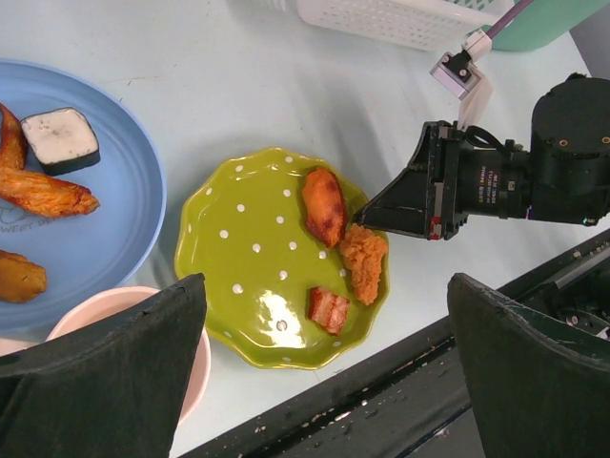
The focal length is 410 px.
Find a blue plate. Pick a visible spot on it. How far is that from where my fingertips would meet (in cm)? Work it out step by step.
Where the fingertips would meet: pixel (326, 282), depth ≈ 14.9 cm
Blue plate: pixel (91, 248), depth ≈ 30.7 cm
Forward = object depth - fingertip depth = 30.7 - 14.9 = 15.8 cm
Right of the fingertips ≈ -17.9 cm
Down from the fingertips ≈ -0.5 cm
Distance = √(forward² + right² + down²) = √(15.8² + (-17.9)² + (-0.5)²) = 23.9 cm
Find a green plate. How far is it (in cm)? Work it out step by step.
Pixel: (248, 243)
Opposite edges: (230, 159), (336, 355)
Apparent size = √((336 - 230)² + (355 - 159)²) = 223 px
Actual size ≈ 19.2 cm
Depth = focal length · actual size / apparent size = 410 · 19.2 / 223 = 35.3 cm
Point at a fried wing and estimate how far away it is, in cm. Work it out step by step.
Pixel: (362, 247)
Opposite edges: (353, 290), (368, 229)
Apparent size = √((368 - 353)² + (290 - 229)²) = 63 px
Actual size ≈ 5.8 cm
Depth = focal length · actual size / apparent size = 410 · 5.8 / 63 = 37.7 cm
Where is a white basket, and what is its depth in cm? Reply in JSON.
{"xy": [421, 24], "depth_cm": 45.7}
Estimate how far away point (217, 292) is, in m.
0.331
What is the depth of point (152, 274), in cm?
32.5
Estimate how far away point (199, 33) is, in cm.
40.4
